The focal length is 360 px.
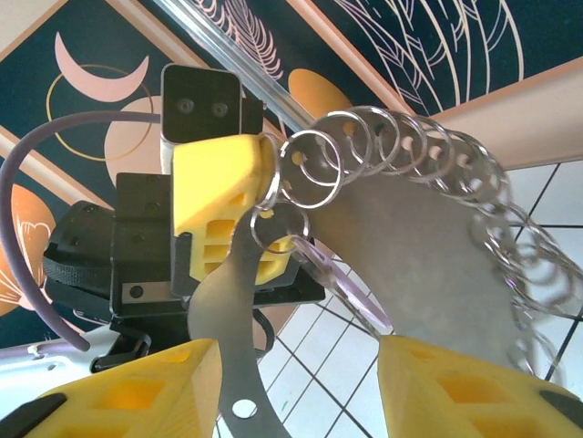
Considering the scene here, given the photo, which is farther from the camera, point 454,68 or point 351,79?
point 351,79

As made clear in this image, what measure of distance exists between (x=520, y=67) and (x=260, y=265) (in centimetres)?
42.6

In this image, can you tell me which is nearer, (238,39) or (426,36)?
(426,36)

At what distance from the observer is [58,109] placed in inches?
26.36

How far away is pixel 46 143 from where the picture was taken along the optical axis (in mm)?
664

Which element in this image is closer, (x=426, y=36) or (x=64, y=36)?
(x=426, y=36)

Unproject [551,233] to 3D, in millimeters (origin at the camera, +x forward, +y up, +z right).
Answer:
(388, -11, 283)

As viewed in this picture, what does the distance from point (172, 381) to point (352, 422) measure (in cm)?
43.2

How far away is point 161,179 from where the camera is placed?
7.08 inches

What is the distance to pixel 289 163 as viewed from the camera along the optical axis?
0.106 metres

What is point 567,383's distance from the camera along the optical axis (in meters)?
0.286

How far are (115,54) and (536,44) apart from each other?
2.303 ft

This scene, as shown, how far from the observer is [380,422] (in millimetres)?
402

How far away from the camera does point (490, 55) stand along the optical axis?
416 millimetres

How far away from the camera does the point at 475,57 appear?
43.0 cm

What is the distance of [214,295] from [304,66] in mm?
633

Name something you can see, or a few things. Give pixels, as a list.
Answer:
- key [350, 287]
- keyring [341, 171]

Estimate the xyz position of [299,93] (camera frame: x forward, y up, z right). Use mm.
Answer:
(756, 271, 17)
